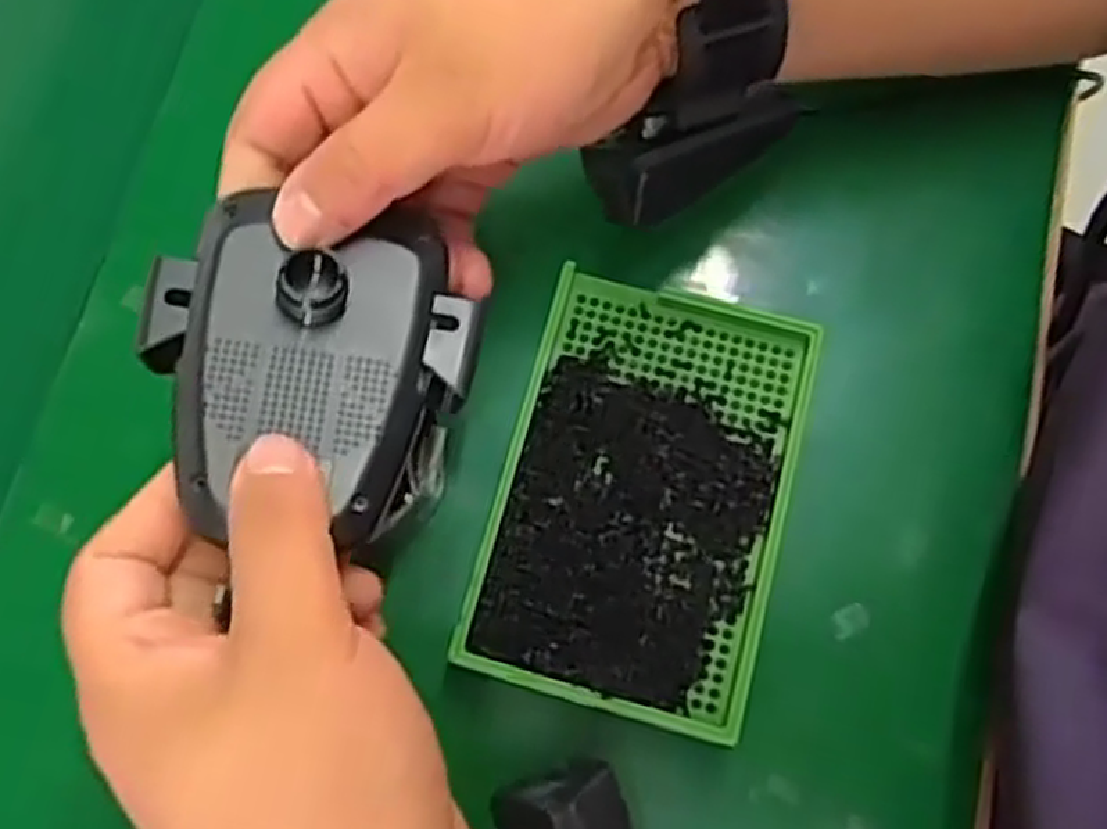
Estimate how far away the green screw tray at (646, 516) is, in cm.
36.8
